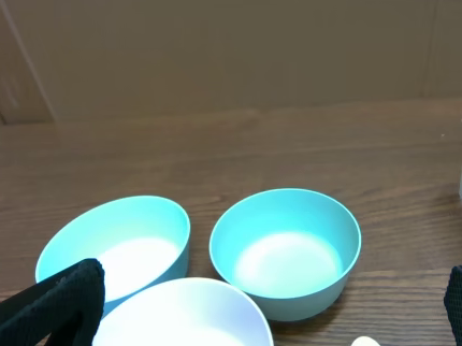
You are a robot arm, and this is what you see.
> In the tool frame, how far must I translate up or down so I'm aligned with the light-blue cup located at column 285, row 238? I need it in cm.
The gripper should go 14.6 centimetres down.
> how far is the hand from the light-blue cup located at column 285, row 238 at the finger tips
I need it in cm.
I'd put it at 24.1 centimetres.
